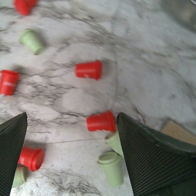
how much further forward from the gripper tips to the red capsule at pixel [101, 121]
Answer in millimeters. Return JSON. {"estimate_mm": 51}
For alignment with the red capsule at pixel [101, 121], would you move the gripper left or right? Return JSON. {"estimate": "right"}
